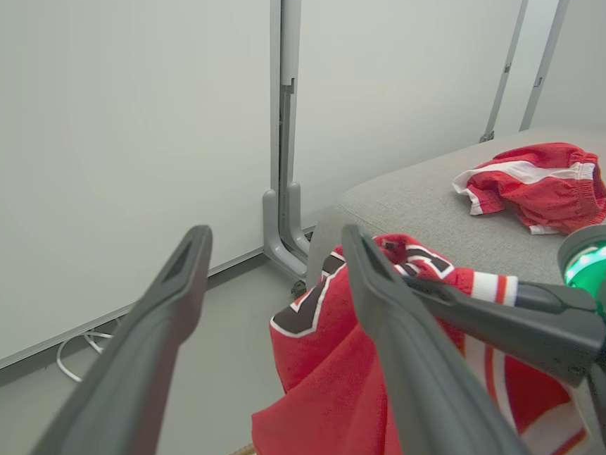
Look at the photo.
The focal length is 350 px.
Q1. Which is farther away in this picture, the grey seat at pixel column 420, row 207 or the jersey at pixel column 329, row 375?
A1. The grey seat.

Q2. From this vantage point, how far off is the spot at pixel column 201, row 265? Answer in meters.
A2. Approximately 0.091 m.

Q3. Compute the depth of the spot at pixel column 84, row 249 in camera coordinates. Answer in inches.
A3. Approximately 24.0 in.

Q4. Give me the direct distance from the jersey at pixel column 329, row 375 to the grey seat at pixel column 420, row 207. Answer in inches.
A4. Approximately 16.7 in.

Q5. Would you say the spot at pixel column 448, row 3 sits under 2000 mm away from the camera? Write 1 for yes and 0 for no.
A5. 1

